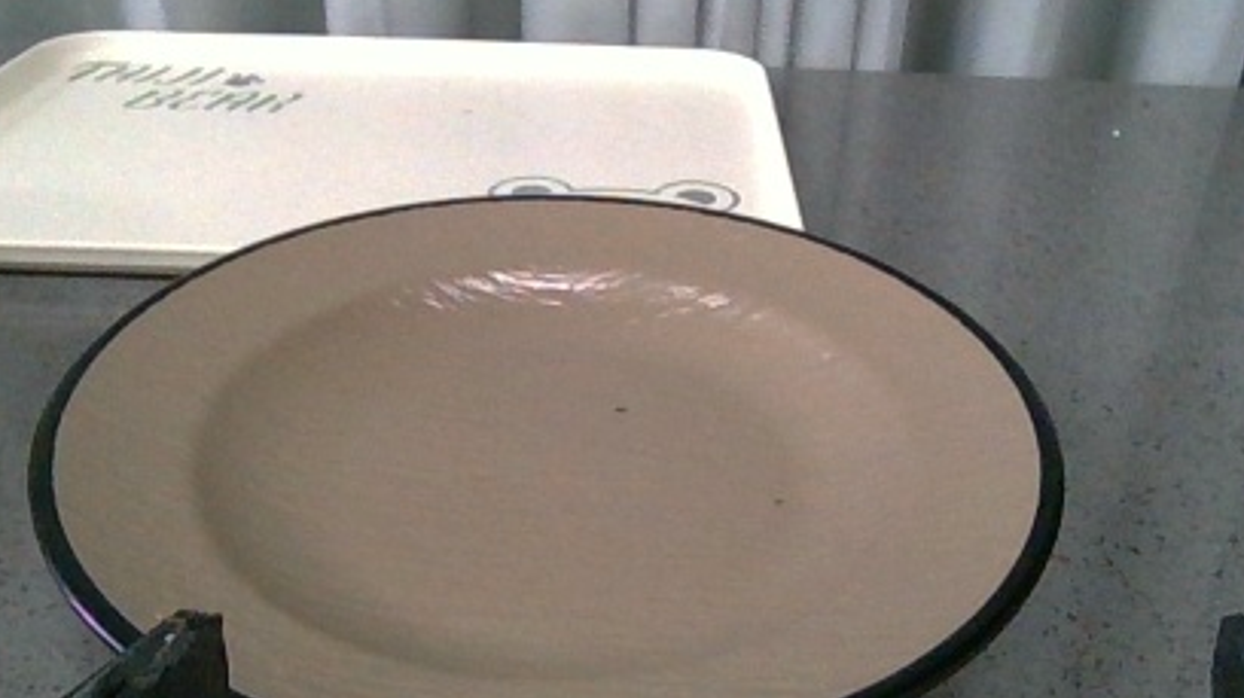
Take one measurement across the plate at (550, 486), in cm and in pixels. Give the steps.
Real span ≈ 20.6 cm
Edges: (32, 489), (1059, 489)
Span in pixels = 1059 - 32 = 1027 px
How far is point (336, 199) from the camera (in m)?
0.500
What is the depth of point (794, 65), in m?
0.681
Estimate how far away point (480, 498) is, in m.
0.297
